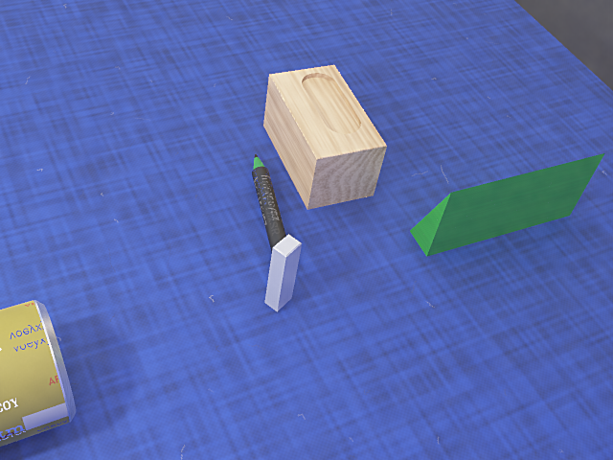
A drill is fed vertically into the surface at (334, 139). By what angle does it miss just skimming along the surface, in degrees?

90

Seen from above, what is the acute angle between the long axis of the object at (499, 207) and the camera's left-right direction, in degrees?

24

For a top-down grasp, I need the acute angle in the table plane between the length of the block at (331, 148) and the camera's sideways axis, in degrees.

68

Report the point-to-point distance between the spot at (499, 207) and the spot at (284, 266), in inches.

7.2

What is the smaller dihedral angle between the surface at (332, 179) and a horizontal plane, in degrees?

90

